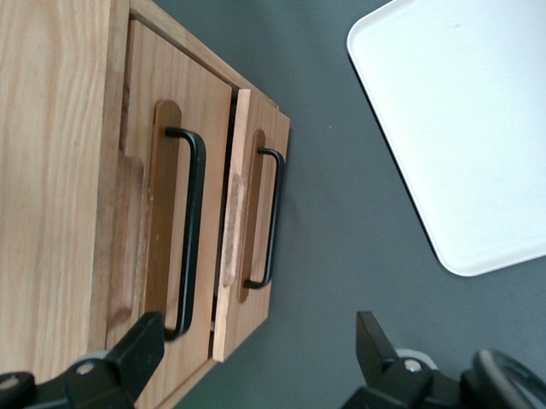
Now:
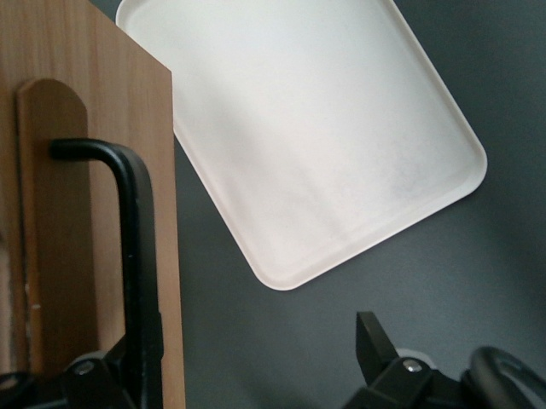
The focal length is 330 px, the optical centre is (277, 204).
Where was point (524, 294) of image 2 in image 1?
out of view
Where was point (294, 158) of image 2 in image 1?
[489, 168]
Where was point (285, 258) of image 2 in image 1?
[465, 250]
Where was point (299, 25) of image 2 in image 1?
[514, 53]
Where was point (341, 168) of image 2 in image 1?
[533, 181]
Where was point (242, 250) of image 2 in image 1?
[427, 237]
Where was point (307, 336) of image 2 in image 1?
[474, 317]
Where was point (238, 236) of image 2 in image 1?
[425, 225]
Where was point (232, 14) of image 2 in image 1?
[450, 40]
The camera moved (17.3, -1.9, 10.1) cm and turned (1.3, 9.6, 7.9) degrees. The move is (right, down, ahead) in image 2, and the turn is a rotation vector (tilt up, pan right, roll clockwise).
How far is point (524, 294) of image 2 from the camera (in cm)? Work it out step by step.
Match in image 1: out of view, so can't triangulate
Depth ≈ 33.4 cm
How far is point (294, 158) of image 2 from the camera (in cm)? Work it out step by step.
Match in image 1: (489, 168)
Lens distortion: small
Corrected for the turn = (489, 168) rotated by (-1.3, -9.6, -7.9) degrees = (412, 156)
Parallax in x = 412 − 294 = 118 px
Pixels from centre = 412 − 277 = 135 px
Depth = (focal length × move right − pixels from centre × move ahead) / parallax = (330 × 17.3 − 135 × 10.1) / 118 = (5709 − 1363.5) / 118 = 4345.5 / 118 = 36.8 cm
